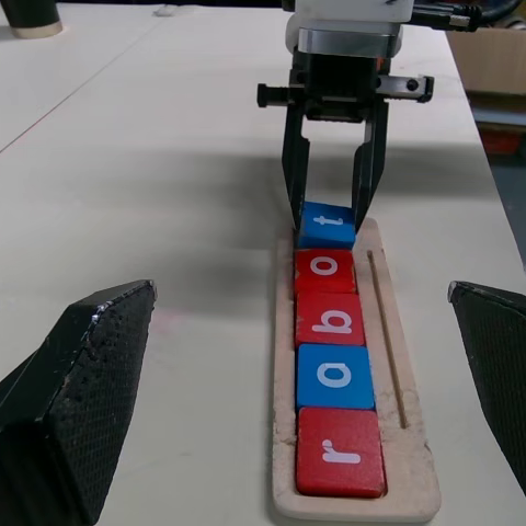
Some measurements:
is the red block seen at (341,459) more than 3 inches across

No

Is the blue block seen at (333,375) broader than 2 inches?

No

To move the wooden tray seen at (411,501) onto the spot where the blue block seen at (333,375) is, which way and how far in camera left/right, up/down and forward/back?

0.9 inches left, 1.4 inches up, 1.2 inches forward

